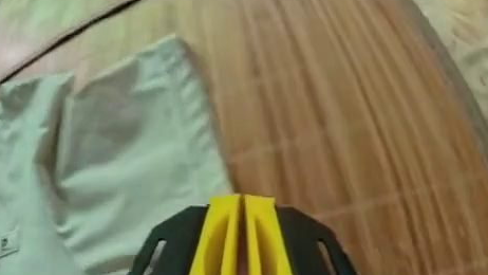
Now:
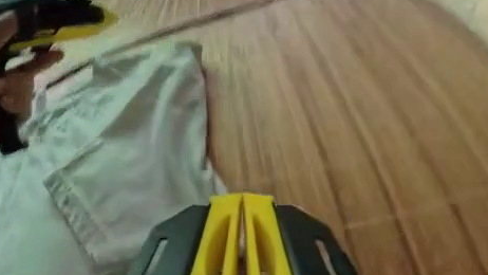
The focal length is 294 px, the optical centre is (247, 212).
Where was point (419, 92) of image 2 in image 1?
[319, 140]
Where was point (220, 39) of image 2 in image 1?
[115, 42]
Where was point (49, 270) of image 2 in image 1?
out of view
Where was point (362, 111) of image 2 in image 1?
[240, 173]
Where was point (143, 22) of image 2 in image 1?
[52, 18]
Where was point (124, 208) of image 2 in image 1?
out of view
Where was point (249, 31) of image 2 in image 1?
[143, 34]
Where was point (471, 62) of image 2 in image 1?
[410, 81]
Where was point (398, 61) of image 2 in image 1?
[304, 84]
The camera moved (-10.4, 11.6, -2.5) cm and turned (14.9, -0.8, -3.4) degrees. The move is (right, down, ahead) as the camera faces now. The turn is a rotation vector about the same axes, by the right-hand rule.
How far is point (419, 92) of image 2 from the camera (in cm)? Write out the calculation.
In image 1: (319, 140)
Lens distortion: too large to triangulate
Estimated depth ≈ 23.3 cm
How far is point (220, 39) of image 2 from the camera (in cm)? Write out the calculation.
In image 1: (115, 42)
Lens distortion: too large to triangulate
Estimated depth ≈ 35.7 cm
